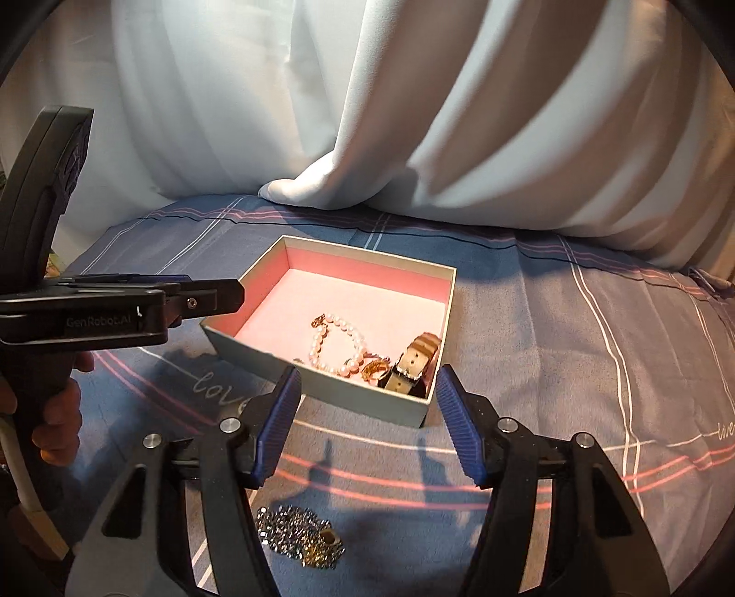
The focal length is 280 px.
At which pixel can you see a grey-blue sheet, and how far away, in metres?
[574,367], 0.207 metres

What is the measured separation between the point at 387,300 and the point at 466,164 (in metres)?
0.179

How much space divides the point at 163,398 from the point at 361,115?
1.043 ft

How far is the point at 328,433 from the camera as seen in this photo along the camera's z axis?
0.642 feet

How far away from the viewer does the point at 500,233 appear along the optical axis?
15.06 inches

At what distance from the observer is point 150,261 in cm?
38.0

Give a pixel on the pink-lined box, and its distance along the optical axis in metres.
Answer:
(322, 379), 0.190 metres

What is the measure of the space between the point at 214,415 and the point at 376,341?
162 millimetres

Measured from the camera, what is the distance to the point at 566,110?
0.196m

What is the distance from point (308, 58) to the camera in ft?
0.924

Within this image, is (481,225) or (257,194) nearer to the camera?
(481,225)

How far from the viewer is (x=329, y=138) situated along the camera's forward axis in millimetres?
411

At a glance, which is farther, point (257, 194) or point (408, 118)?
point (257, 194)

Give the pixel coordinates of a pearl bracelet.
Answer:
(337, 344)

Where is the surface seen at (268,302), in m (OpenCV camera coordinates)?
(-0.109, 0.006, 0.303)

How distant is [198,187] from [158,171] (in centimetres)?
11.9

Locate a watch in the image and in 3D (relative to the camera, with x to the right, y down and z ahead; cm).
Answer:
[411, 362], at (2.9, 4.3, 18.1)

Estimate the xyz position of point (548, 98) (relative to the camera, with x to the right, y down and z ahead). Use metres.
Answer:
(0.195, -0.213, 0.199)

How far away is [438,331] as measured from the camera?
0.888 feet

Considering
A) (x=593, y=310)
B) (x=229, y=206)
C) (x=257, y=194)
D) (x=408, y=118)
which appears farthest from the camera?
(x=257, y=194)

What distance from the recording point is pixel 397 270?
0.292 metres
